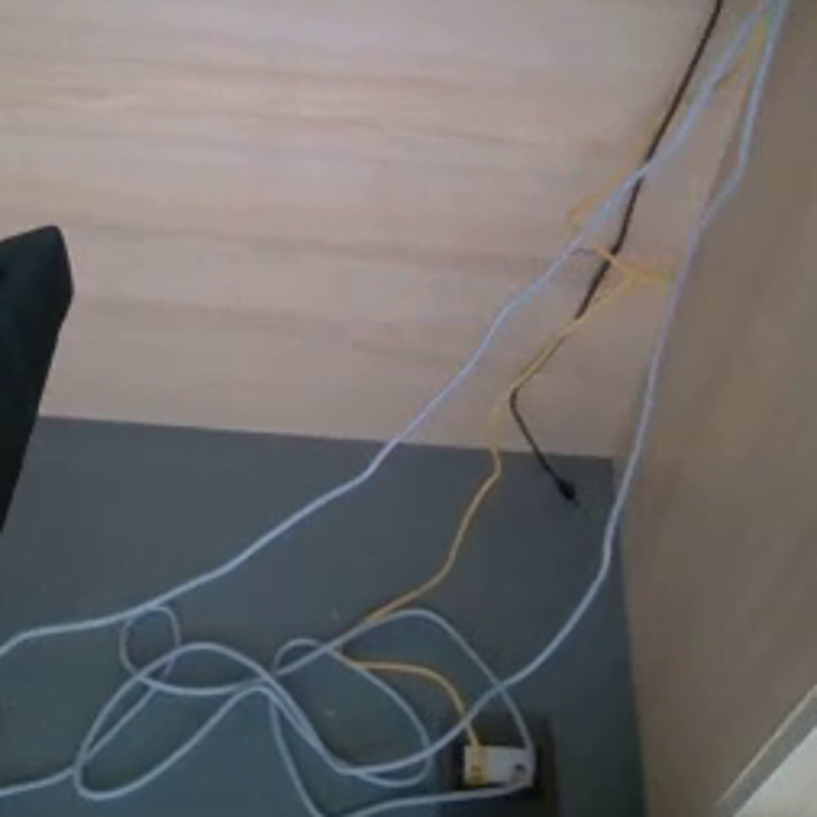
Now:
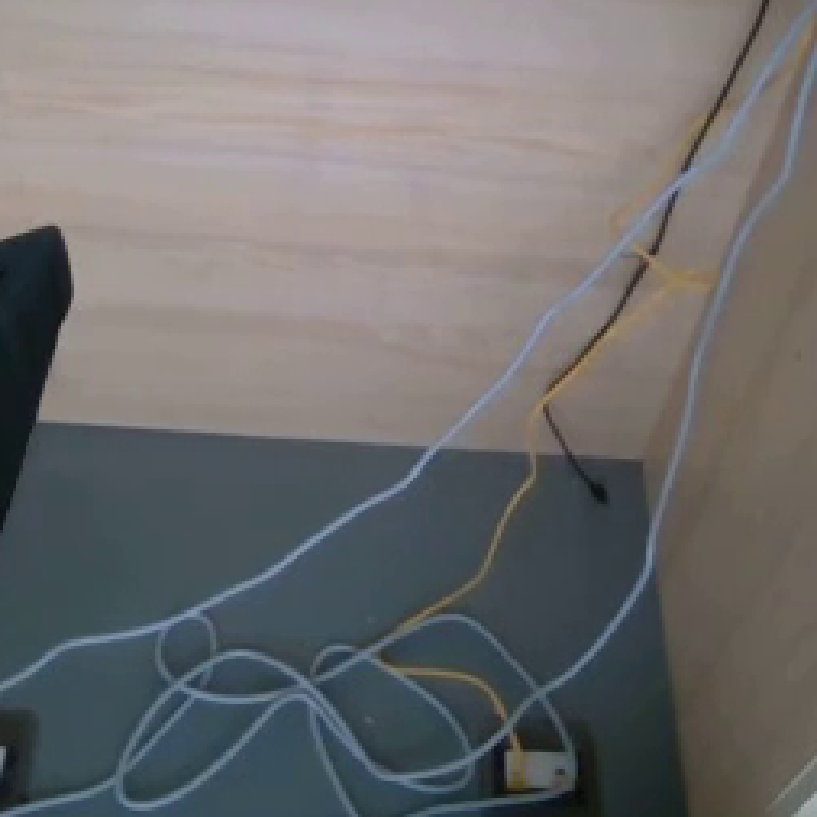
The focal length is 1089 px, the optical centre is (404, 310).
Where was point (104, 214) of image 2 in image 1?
[70, 207]
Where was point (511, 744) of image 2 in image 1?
[469, 739]
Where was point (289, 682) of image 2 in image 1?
[250, 675]
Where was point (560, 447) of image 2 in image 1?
[527, 444]
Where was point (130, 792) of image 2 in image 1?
[88, 782]
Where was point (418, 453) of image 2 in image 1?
[376, 448]
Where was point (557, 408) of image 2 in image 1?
[523, 405]
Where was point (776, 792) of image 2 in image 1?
[724, 787]
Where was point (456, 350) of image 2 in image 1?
[423, 345]
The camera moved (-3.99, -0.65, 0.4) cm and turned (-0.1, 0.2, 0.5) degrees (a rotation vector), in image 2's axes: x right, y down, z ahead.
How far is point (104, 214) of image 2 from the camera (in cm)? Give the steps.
Same point in image 1: (70, 207)
Lens distortion: small
Corrected for the turn = (70, 207) rotated by (0.1, -0.2, -0.5) degrees = (65, 208)
Disparity in x = 65 - 104 = -39 px
Pixels from centre = 65 - 404 = -339 px
Depth = (focal length * move right - pixels from centre * move ahead) / disparity = (1089 * (-3.99) - (-339) * 0.4) / (-39) = (-4345.11 - (-135.6)) / (-39) = -4209.51 / (-39) = 107.9 cm
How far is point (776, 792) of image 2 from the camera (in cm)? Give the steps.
Same point in image 1: (724, 787)
Lens distortion: small
Corrected for the turn = (724, 787) rotated by (0.1, -0.2, -0.5) degrees = (724, 781)
Disparity in x = 724 - 776 = -52 px
Pixels from centre = 724 - 404 = 320 px
Depth = (focal length * move right - pixels from centre * move ahead) / disparity = (1089 * (-3.99) - 320 * 0.4) / (-52) = (-4345.11 - 128) / (-52) = -4473.11 / (-52) = 86.0 cm
